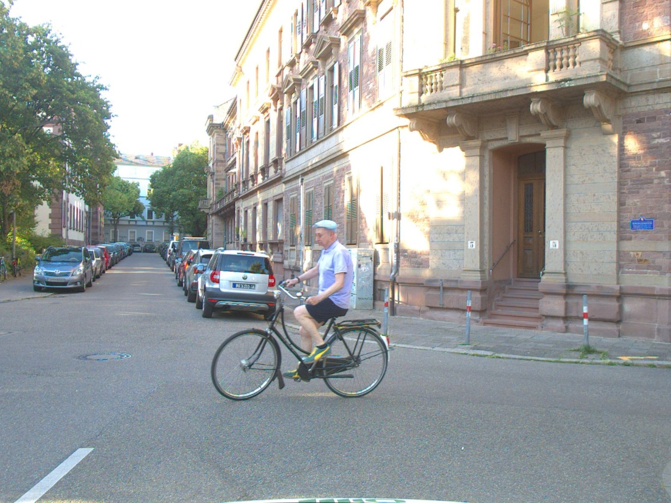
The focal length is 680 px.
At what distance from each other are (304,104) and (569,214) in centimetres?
1543

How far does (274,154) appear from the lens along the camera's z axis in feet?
111

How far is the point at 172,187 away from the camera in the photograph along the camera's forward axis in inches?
3022

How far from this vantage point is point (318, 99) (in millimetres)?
25451

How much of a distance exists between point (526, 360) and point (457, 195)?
19.3 feet

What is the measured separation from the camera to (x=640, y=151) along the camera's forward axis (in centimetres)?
1335

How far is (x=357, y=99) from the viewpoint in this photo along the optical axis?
68.6 feet

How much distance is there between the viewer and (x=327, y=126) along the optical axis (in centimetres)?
2442

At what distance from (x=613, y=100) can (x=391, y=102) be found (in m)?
6.13

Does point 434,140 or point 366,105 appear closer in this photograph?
point 434,140

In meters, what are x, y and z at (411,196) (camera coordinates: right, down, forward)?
(1.90, -1.30, 16.98)

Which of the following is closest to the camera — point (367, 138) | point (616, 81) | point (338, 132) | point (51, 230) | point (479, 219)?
point (616, 81)

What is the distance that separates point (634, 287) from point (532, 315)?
2.26 meters

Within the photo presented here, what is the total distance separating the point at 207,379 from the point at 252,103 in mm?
34664

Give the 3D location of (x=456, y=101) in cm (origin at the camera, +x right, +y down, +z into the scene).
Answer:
(261, -309, 1463)

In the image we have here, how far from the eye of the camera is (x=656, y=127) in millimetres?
13151

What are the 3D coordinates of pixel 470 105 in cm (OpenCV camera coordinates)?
(292, -301, 1467)

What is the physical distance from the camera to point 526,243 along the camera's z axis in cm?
1644

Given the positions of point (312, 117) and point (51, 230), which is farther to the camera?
point (51, 230)

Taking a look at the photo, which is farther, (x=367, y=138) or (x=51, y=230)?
(x=51, y=230)

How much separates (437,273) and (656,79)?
6.11m

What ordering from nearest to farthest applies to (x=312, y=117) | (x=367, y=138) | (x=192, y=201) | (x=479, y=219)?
1. (x=479, y=219)
2. (x=367, y=138)
3. (x=312, y=117)
4. (x=192, y=201)

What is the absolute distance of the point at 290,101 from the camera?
98.4 ft
